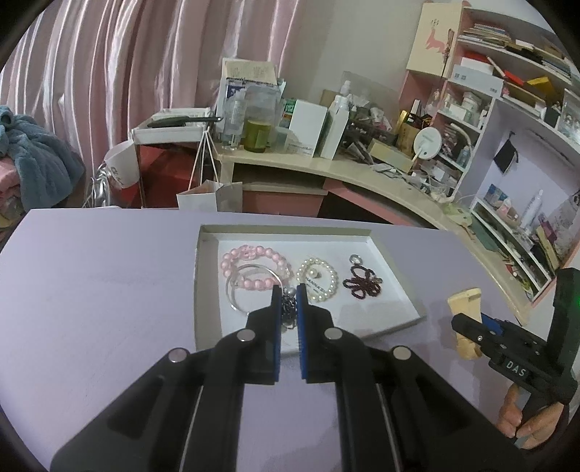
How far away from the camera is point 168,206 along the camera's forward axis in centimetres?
60.6

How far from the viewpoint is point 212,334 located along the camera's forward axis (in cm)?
20.9

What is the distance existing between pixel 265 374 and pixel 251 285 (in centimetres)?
20.9

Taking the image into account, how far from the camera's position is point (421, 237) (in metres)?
0.481

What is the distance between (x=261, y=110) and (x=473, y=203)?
0.934m

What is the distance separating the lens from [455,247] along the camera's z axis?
49.8cm

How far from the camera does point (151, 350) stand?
17.5cm

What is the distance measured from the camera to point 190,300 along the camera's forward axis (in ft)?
0.770

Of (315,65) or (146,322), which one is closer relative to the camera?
(146,322)

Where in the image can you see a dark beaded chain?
(289, 309)

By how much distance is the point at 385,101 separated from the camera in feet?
3.072

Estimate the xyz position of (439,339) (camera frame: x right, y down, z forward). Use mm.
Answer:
(232, 158, 260)

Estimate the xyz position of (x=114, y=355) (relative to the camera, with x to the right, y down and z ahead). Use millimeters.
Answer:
(-181, 122, 153)

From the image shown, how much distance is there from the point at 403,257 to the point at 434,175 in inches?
28.94

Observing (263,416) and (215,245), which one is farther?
(215,245)

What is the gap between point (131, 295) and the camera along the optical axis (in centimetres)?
21.3

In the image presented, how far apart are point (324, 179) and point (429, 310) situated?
24.84 inches

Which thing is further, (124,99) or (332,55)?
(332,55)
